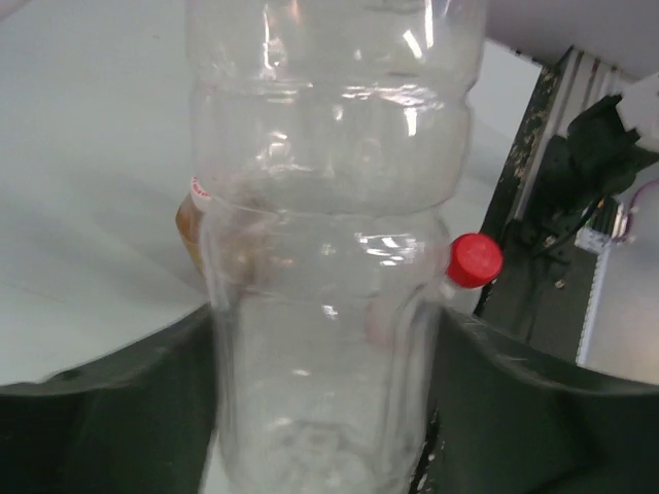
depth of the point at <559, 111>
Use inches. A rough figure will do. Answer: 24
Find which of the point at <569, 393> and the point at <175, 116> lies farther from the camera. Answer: point at <175, 116>
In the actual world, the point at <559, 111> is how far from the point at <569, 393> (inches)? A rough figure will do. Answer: 27
